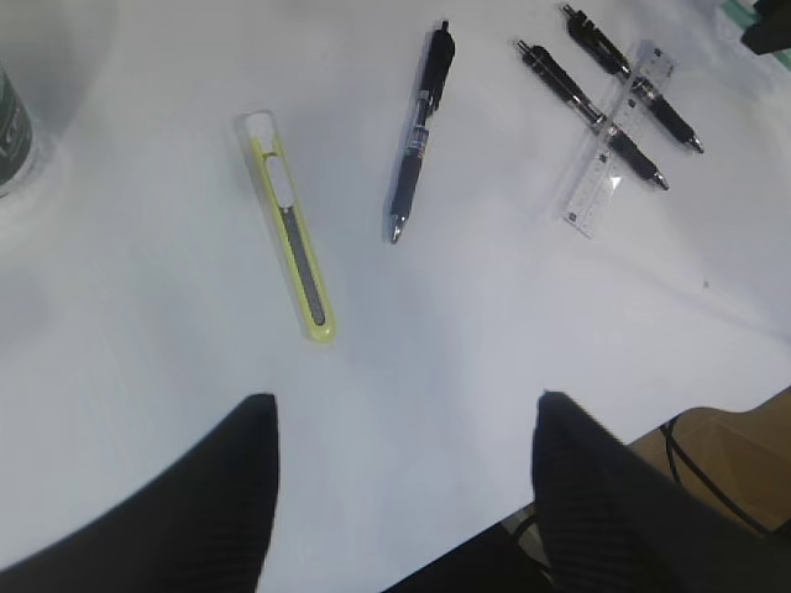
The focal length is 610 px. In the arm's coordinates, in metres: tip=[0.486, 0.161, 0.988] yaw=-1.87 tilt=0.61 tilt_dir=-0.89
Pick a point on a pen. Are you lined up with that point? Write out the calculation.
Pen: at (443, 48)
Where the gripper would land, going straight down: (252, 384)
Gap right in the picture ≈ 0.106 m
Gap up in the picture ≈ 0.204 m
Picture right, in the arm's axes = (cos(yaw), sin(yaw)) = (cos(-1.87), sin(-1.87)) = (-0.295, -0.956)
Picture up, in the arm's axes = (-sin(yaw), cos(yaw)) = (0.956, -0.295)
Move = gap right × picture right + gap up × picture up = 0.106 × (-0.295, -0.956) + 0.204 × (0.956, -0.295) = (0.164, -0.162) m
Target = tip + move = (0.486, 0.161) + (0.164, -0.162) = (0.650, -0.001) m
Distance to move = √(0.164² + (-0.162)²) = 0.231 m
Lined up (within 0.02 m)? 0.231 ≥ 0.02, so no
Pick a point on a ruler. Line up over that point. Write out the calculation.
Ruler: at (600, 179)
Where the gripper would land, going straight down: (252, 384)
Gap right in the picture ≈ 0.228 m
Gap up in the picture ≈ 0.137 m
Picture right, in the arm's axes = (cos(yaw), sin(yaw)) = (cos(-1.87), sin(-1.87)) = (-0.295, -0.956)
Picture up, in the arm's axes = (-sin(yaw), cos(yaw)) = (0.956, -0.295)
Move = gap right × picture right + gap up × picture up = 0.228 × (-0.295, -0.956) + 0.137 × (0.956, -0.295) = (0.064, -0.258) m
Target = tip + move = (0.486, 0.161) + (0.064, -0.258) = (0.550, -0.097) m
Distance to move = √(0.064² + (-0.258)²) = 0.266 m
Lined up before moving (within 0.02 m)? 0.266 ≥ 0.02, so no
